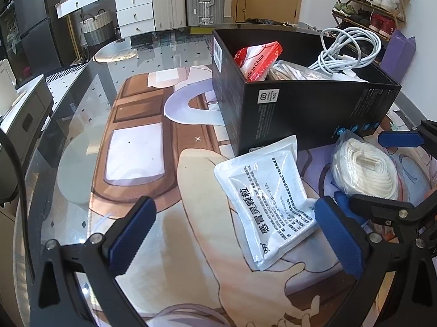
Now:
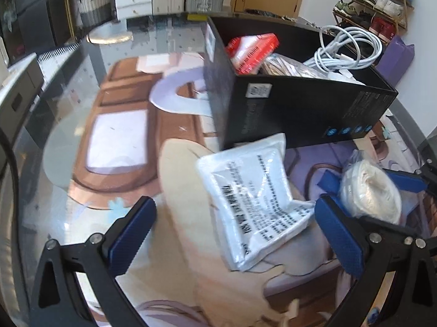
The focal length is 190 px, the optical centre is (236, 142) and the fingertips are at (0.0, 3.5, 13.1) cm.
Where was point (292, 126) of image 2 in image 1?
[302, 128]
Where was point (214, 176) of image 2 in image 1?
[231, 180]
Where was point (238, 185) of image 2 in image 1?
[254, 188]
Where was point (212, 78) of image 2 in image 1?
[221, 89]
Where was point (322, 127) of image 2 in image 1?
[331, 127]
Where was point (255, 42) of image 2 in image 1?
[260, 51]
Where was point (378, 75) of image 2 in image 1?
[381, 71]
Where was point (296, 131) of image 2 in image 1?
[306, 132]
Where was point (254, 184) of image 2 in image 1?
[270, 185]
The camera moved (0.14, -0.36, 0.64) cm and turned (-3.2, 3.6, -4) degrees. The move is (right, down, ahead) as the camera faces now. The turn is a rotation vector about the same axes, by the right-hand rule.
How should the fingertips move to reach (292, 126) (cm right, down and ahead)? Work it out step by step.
In image 1: (302, 128)
Lens distortion: small
Without the rotation = (302, 128) rotated by (3.2, -3.6, 4) degrees = (290, 122)
Disparity in y = 122 − 126 = -4 px, too small to triangulate
Depth by eye ≈ 13.6 cm
Right of the camera ≈ 4.2 cm
Down from the camera ≈ -1.2 cm
Offset = (right, down, depth) − fingertips = (4.2, -1.2, 13.6) − (0.0, 3.5, 13.1) = (4.2, -4.7, 0.5) cm
Would the fingertips close on that exact spot? no
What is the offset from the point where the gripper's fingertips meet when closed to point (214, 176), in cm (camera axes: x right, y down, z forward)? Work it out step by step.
In image 1: (231, 180)
Lens distortion: small
Without the rotation = (231, 180) rotated by (3.2, -3.6, 4) degrees = (217, 168)
Disparity in y = 168 − 176 = -8 px, too small to triangulate
Depth by eye ≈ 12.8 cm
Right of the camera = (x − centre x) × depth ÷ focal length = (214 − 236) × 12.8 ÷ 190 = -1.5 cm
Down from the camera = (y − centre y) × depth ÷ focal length = (176 − 142) × 12.8 ÷ 190 = 2.3 cm
Offset = (right, down, depth) − fingertips = (-1.5, 2.3, 12.8) − (0.0, 3.5, 13.1) = (-1.5, -1.2, -0.3) cm
Would the fingertips close on that exact spot? maybe
